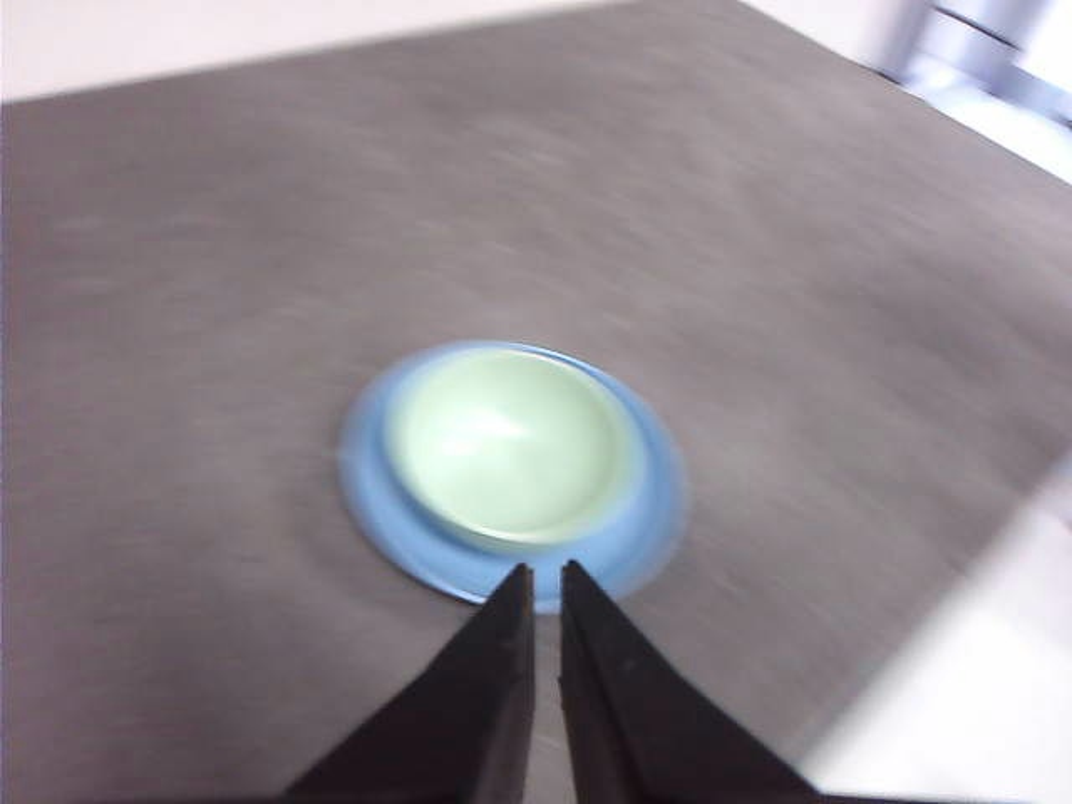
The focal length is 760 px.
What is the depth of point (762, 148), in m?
0.841
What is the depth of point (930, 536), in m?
0.507
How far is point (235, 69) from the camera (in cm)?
77.9
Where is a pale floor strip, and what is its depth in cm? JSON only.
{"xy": [989, 672], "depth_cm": 44.6}
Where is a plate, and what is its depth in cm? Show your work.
Pixel: (382, 511)
Edge pixels: (341, 449), (682, 503)
Apparent size = √((682 − 341)² + (503 − 449)²) = 345 px
Physical size ≈ 22.1 cm
Distance = focal length × physical size / apparent size = 760 × 22.1 / 345 = 48.7 cm
